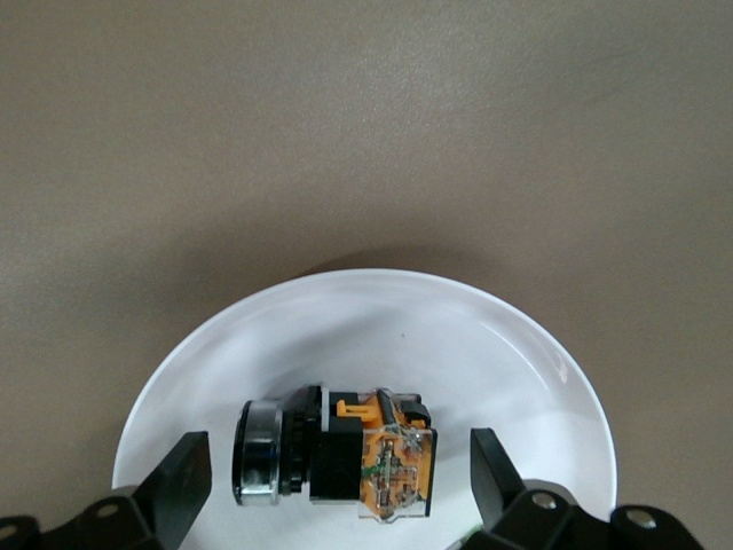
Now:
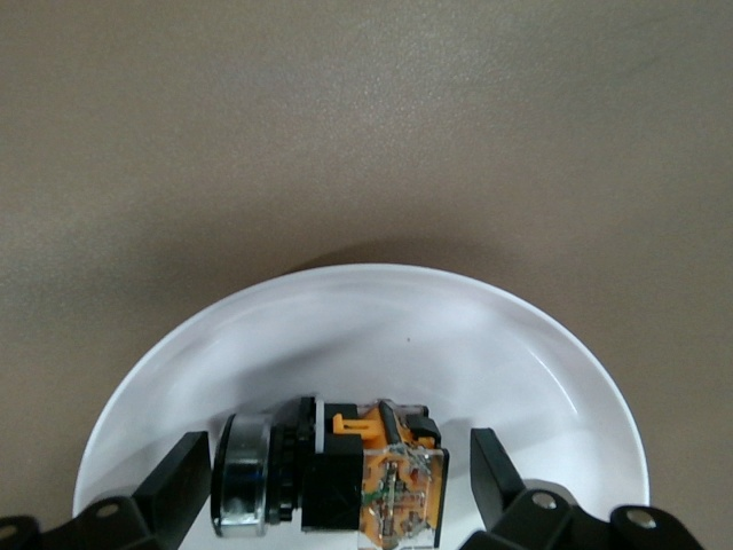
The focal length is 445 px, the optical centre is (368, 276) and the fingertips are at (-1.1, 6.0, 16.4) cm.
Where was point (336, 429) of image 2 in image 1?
[339, 412]
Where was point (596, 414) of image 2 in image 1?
[570, 398]
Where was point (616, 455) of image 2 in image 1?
[587, 433]
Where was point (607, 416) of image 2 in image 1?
[578, 399]
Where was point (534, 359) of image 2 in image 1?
[514, 351]
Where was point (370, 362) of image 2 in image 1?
[370, 354]
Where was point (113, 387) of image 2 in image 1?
[146, 378]
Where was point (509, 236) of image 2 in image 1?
[491, 244]
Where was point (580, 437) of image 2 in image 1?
[554, 416]
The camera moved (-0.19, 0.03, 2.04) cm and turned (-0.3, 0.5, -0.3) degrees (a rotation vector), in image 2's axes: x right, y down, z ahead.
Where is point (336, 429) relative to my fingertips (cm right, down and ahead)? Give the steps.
Same point in image 1: (339, 412)
Lens distortion: small
Without the rotation = (339, 412) rotated by (0.3, -0.5, 0.3) degrees = (334, 409)
Disparity in y = 409 - 429 = -20 px
Pixels from centre = 409 - 276 = 133 px
Depth = (focal length × move down - pixels from centre × move ahead) / disparity = (445 × 0.03 - 133 × 2.04) / (-20) = (13.35 - 271.32) / (-20) = -257.97 / (-20) = 12.9 cm
Right of the camera = (x - centre x) × depth / focal length = (336 - 368) × 12.9 / 445 = -0.9 cm
Down from the camera = (y - centre y) × depth / focal length = (429 - 276) × 12.9 / 445 = 4.4 cm
From the fingertips = (right, down, depth) - fingertips = (-0.9, 4.4, 12.9) - (-1.1, 6.0, 16.4) = (0.2, -1.6, -3.5) cm
Between the fingers? no
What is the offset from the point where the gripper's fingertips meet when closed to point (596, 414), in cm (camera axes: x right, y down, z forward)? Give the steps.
Same point in image 1: (570, 398)
Lens distortion: small
Without the rotation = (570, 398) rotated by (0.3, -0.5, 0.3) degrees = (564, 396)
Disparity in x = 564 - 596 = -32 px
Pixels from centre = 564 - 368 = 196 px
Depth = (focal length × move right - pixels from centre × move ahead) / disparity = (445 × (-0.19) - 196 × 2.04) / (-32) = (-84.55 - 399.84) / (-32) = -484.39 / (-32) = 15.1 cm
Right of the camera = (x - centre x) × depth / focal length = (596 - 368) × 15.1 / 445 = 7.7 cm
Down from the camera = (y - centre y) × depth / focal length = (414 - 276) × 15.1 / 445 = 4.7 cm
From the fingertips = (right, down, depth) - fingertips = (7.7, 4.7, 15.1) - (-1.1, 6.0, 16.4) = (8.8, -1.3, -1.3) cm
Between the fingers? no
